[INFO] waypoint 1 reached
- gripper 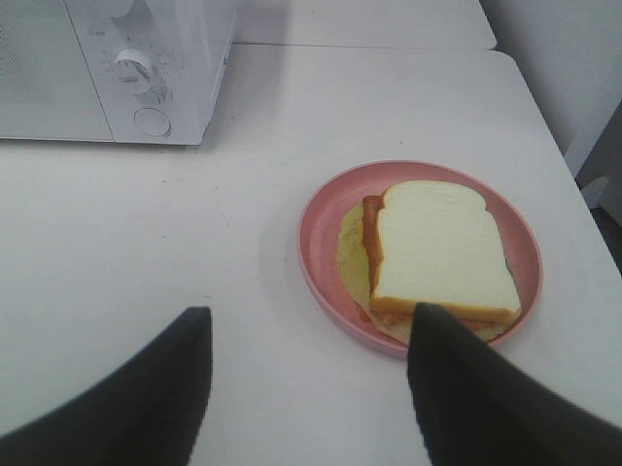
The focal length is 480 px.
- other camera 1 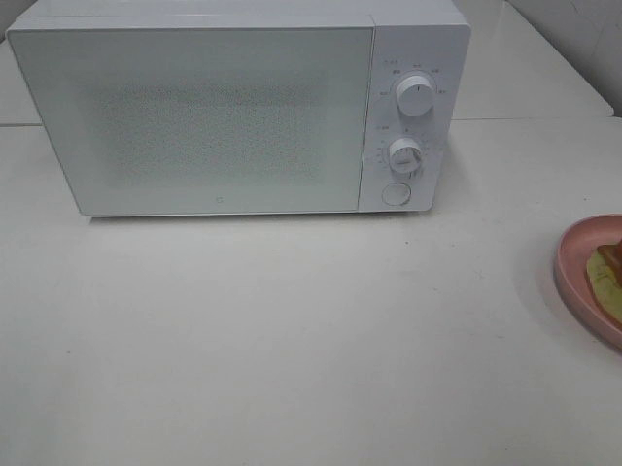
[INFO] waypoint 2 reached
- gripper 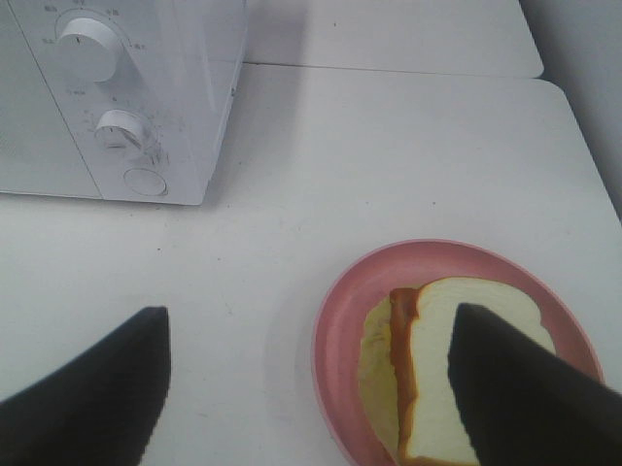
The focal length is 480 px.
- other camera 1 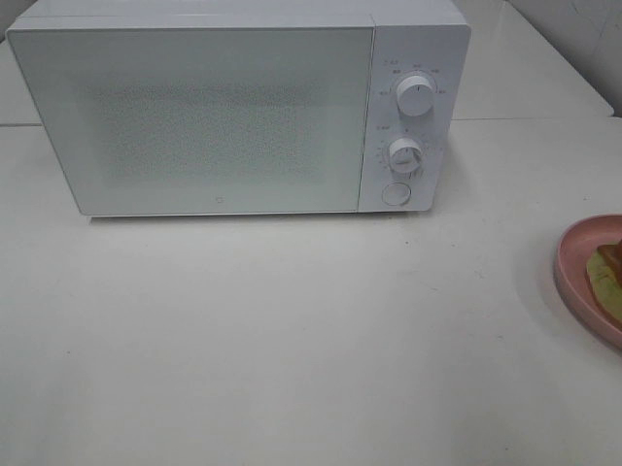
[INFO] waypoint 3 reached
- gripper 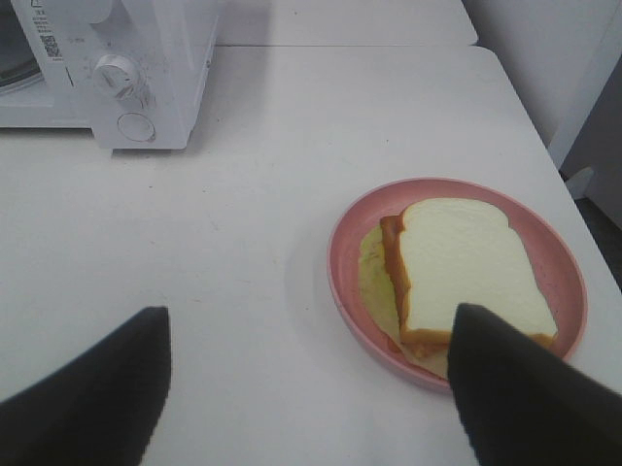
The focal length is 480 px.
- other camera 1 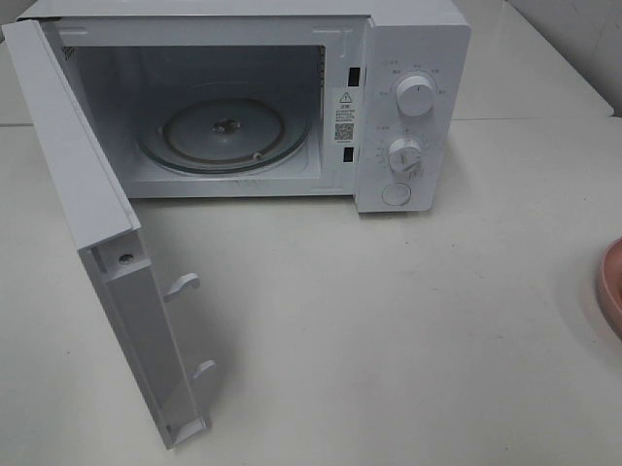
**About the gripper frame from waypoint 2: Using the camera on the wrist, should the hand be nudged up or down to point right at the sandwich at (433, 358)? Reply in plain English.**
Down.

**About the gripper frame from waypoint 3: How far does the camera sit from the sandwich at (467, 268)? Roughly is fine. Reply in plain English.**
That's 369 millimeters.

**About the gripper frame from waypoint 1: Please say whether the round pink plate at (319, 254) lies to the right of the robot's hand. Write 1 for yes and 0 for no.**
1

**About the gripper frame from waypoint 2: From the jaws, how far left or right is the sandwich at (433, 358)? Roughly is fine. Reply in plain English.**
85 millimeters right, roughly.

